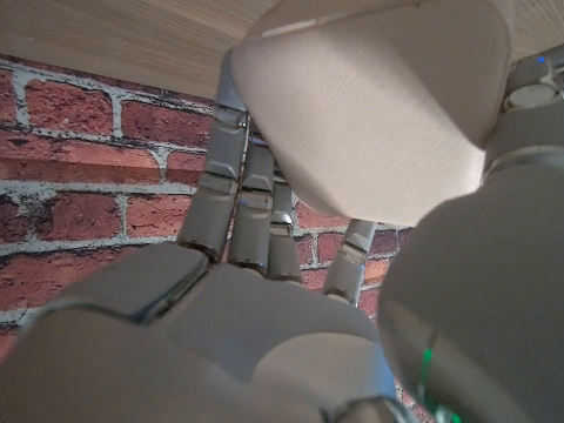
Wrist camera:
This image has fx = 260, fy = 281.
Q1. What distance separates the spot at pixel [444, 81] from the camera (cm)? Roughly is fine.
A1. The spot at pixel [444, 81] sits about 7 cm away.

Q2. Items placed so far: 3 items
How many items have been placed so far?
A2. 3 items

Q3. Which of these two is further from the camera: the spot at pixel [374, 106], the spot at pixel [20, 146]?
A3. The spot at pixel [20, 146] is deeper.

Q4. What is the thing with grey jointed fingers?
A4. a robot hand

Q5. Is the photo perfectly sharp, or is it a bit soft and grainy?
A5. a bit soft and grainy

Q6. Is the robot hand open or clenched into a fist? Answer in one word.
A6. open

